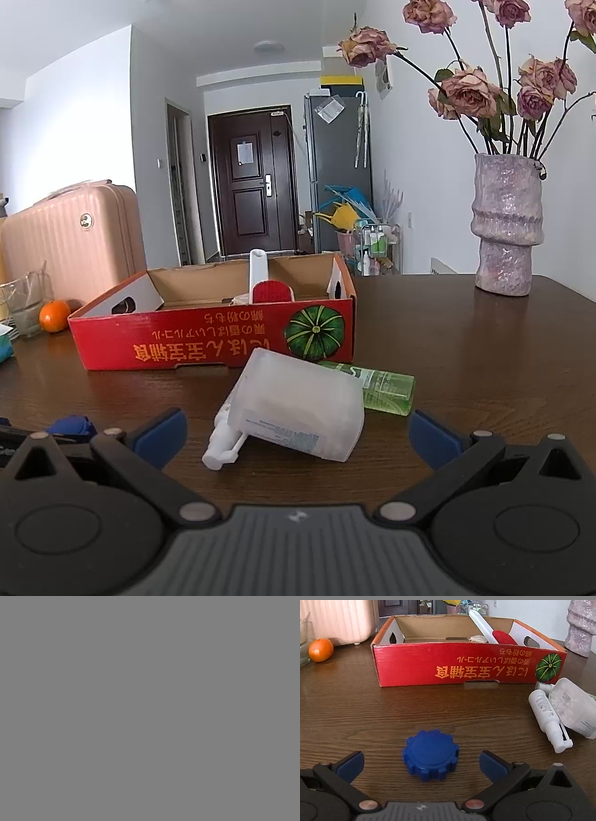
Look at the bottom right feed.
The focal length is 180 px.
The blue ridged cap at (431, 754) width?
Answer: Close to 5.3 cm.
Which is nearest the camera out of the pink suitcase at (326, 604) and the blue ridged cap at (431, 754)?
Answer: The nearer one is the blue ridged cap.
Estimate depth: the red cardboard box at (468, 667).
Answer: It's about 25.8 cm away.
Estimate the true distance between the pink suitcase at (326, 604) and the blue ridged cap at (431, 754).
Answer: Just about 43.5 cm.
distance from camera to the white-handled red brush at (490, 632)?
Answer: Around 33.3 cm.
